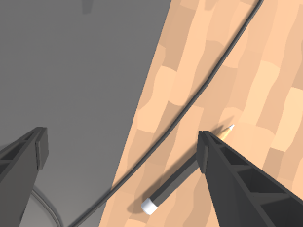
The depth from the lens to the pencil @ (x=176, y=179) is 24.1 cm.
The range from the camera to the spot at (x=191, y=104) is 24.0 cm.
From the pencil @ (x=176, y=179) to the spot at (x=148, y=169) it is 2.2 cm.
